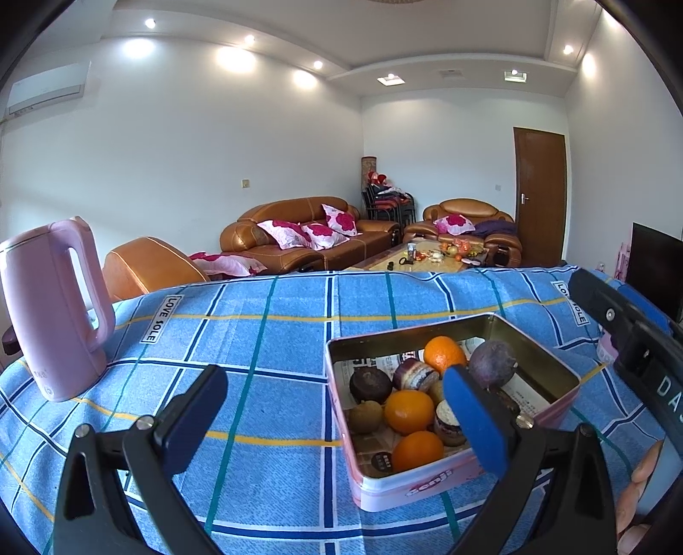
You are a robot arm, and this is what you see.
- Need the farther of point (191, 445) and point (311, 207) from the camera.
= point (311, 207)
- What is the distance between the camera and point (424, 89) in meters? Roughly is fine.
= 3.2
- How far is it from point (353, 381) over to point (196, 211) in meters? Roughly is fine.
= 2.4
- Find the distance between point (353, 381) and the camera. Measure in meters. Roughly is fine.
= 0.2
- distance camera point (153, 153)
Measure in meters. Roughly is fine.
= 1.6
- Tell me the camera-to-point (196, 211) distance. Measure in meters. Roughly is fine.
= 2.1
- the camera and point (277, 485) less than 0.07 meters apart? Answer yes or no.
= No
